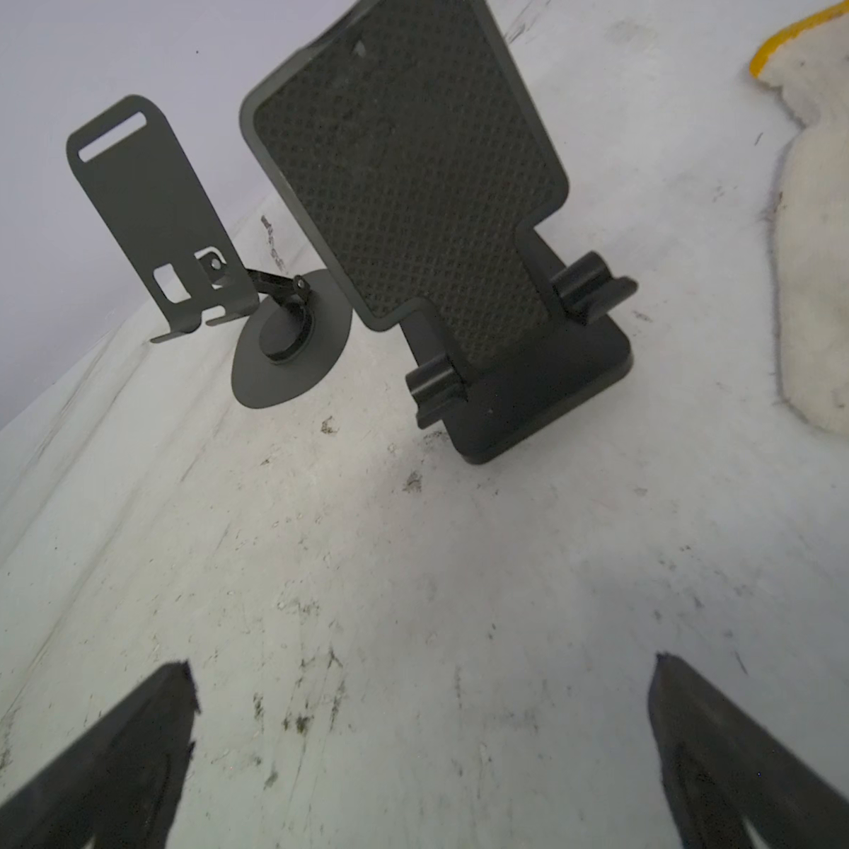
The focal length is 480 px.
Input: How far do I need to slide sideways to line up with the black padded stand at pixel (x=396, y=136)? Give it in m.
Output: Left: 0.003 meters.
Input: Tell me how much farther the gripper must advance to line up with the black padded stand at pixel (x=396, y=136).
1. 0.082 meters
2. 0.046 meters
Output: 1
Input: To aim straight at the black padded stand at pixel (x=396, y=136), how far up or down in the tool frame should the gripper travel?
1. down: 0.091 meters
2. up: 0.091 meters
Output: 2
